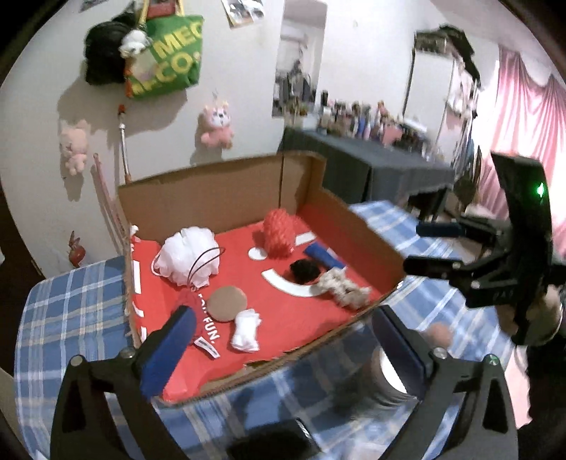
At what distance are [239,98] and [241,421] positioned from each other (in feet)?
4.084

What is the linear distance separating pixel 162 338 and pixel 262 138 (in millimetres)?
1278

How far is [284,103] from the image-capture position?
1.073 metres

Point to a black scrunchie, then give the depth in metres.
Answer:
(304, 271), 0.310 metres

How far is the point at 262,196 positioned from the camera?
0.392m

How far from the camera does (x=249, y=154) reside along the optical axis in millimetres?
1189

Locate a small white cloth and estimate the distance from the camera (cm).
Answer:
[246,329], 23.5 cm

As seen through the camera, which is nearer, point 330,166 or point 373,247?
point 373,247

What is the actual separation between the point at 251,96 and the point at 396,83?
1.308 meters

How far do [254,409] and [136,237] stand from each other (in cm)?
30.2

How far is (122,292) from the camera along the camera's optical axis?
266 mm

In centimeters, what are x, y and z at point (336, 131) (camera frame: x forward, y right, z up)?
(108.9, 30.4, 65.1)

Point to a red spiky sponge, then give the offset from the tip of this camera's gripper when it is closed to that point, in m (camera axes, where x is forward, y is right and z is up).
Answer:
[279,235], offset (0.210, -0.005, 0.050)

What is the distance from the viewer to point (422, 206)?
155.0 cm

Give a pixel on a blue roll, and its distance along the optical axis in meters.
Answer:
(324, 257), 0.353 meters

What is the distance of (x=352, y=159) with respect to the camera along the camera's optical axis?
2.682ft

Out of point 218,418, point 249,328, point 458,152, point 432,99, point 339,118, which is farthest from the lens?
point 458,152

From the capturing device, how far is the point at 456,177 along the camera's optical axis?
1652mm

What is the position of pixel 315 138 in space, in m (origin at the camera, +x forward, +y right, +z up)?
(0.984, 0.159, 0.535)

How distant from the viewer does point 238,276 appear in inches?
12.59

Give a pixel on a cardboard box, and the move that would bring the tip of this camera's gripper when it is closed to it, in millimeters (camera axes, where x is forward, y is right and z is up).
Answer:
(219, 191), offset (210, -105, 124)

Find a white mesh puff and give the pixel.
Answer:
[188,258]

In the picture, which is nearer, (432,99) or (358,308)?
(358,308)
